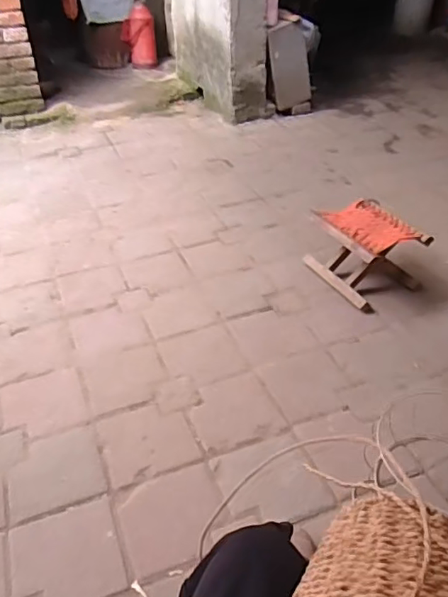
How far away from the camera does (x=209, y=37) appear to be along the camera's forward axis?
2695 millimetres

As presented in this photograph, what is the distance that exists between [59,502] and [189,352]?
1.616 ft

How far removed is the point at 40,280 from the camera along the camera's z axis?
1690mm

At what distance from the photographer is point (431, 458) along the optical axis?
111.2cm

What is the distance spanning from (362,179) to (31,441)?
1.651 m

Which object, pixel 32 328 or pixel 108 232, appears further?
pixel 108 232

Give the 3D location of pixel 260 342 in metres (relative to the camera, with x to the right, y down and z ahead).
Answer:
(0.097, 0.116, 1.413)

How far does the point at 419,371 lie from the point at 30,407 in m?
0.957

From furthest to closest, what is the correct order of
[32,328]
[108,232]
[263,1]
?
[263,1] > [108,232] > [32,328]

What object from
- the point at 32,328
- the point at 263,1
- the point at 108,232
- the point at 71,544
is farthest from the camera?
the point at 263,1

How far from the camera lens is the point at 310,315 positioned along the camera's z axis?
1.533 meters

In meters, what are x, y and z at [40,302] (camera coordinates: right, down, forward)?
(-0.549, 0.012, 1.589)

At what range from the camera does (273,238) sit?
6.002 feet

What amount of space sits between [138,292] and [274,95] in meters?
1.625

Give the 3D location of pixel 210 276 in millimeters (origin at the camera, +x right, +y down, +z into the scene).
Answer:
(-43, -69, 1652)

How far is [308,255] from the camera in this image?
5.617 feet

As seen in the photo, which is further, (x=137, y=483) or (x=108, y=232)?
(x=108, y=232)

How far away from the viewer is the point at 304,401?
125.0 cm

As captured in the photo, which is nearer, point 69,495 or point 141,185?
point 69,495

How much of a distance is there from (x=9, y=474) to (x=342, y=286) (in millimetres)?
1010

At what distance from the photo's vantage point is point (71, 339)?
145.3cm

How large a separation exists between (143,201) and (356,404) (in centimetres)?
122.7

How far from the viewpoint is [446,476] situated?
1094 millimetres
